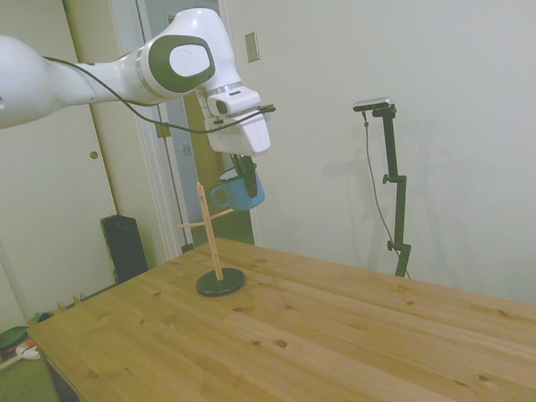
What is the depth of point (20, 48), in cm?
38.4
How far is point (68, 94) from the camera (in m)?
0.496
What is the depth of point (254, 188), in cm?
68.0
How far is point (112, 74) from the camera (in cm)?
55.8
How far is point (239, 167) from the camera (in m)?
0.665
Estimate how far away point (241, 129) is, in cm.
55.6
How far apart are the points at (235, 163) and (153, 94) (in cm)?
20.3
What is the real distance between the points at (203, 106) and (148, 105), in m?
0.111
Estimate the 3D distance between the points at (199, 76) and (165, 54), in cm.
6.0
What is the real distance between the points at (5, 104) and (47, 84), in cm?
5.7
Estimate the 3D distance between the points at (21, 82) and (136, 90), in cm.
20.1
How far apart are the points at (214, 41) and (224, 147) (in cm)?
19.7
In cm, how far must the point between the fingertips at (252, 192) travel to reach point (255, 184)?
2.0
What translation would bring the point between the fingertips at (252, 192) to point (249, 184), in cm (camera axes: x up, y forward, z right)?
1.5, -1.9, -0.4
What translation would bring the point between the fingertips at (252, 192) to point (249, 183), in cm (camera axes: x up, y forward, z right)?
1.6, -2.0, -0.4
